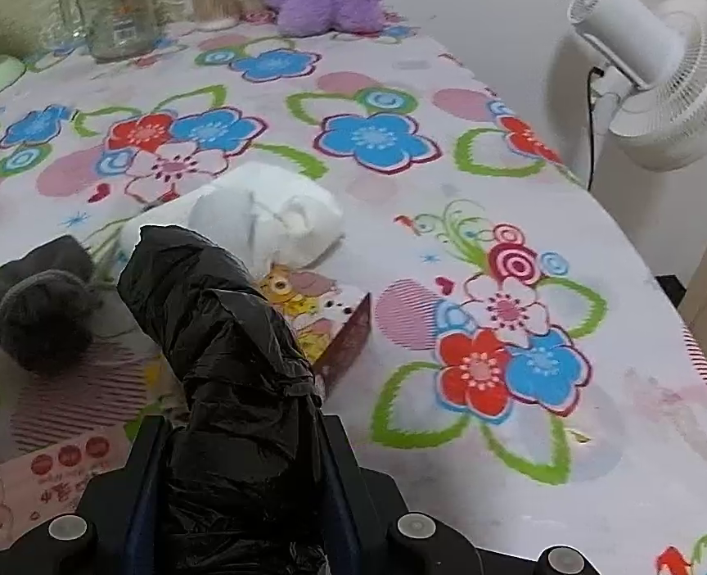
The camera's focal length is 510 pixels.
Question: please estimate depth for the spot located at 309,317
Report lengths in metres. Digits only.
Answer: 0.175

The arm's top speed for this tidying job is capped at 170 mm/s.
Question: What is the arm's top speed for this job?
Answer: The arm's top speed is capped at 170 mm/s.

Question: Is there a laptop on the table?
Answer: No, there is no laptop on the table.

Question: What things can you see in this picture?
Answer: I can see a black plastic bundle held in a gripper, a white plastic bundle, a dark grey soft item, a small box with cartoon animals, a pink printed packet, a glass jar, something purple and fuzzy, a white fan and a flowery tablecloth.

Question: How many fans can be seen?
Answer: One fan.

